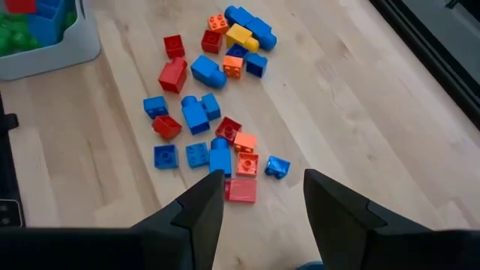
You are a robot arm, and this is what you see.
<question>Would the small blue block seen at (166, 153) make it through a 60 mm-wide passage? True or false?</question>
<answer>True</answer>
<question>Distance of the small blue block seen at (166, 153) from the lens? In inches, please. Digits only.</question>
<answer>14.5</answer>
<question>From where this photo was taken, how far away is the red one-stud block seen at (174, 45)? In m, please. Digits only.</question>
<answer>0.435</answer>
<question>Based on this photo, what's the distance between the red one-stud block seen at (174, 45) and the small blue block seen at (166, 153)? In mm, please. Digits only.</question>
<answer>201</answer>
